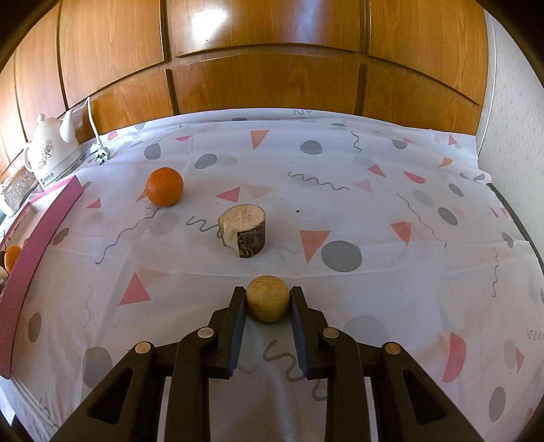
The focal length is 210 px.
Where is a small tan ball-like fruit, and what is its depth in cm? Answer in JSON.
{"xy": [268, 298], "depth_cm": 10.4}
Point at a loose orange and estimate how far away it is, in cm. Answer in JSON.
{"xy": [164, 186], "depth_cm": 17.2}
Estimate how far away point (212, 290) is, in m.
0.126
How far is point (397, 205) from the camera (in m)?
0.184
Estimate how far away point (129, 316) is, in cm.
10.8
